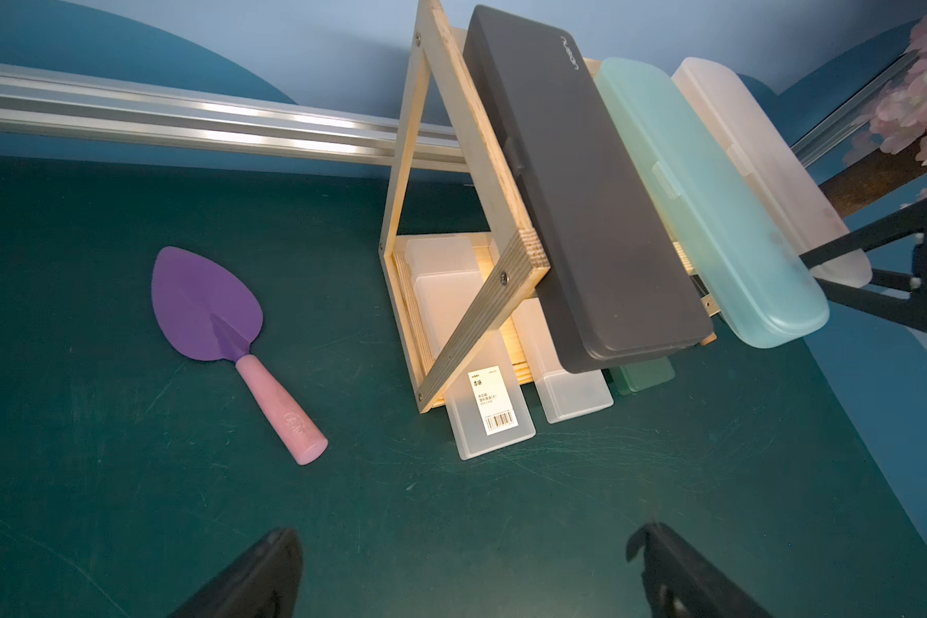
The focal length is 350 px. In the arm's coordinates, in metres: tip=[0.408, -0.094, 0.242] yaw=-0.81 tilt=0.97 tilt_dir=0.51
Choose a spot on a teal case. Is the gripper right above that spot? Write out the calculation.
Teal case: pixel (760, 284)
Going straight down, the gripper lands at: (382, 513)
Gap right in the picture ~ 0.165 m
Gap up in the picture ~ 0.104 m
Picture right, in the arm's axes = (cos(yaw), sin(yaw)) = (cos(-0.81), sin(-0.81)) = (0.689, -0.724)
Picture up, in the arm's axes = (-sin(yaw), cos(yaw)) = (0.724, 0.689)
Move = gap right * picture right + gap up * picture up = 0.165 * (0.689, -0.724) + 0.104 * (0.724, 0.689) = (0.189, -0.048) m
New position = tip + move = (0.408, -0.094) + (0.189, -0.048) = (0.597, -0.142) m
Distance to move = sqrt(0.189**2 + (-0.048)**2) = 0.195 m
Lined up (within 0.02 m)? 0.195 >= 0.02, so no
